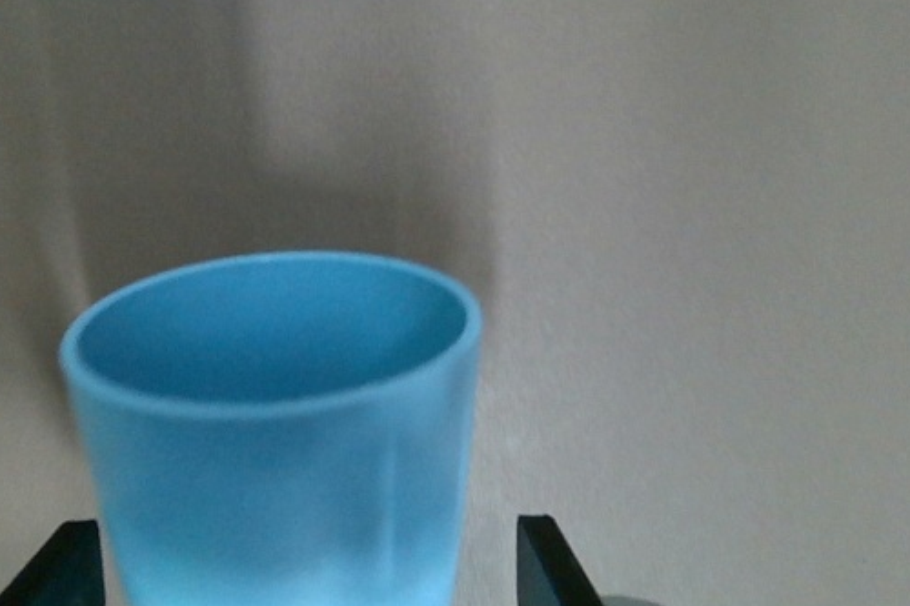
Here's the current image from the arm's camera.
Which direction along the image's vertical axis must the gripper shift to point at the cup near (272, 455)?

Up.

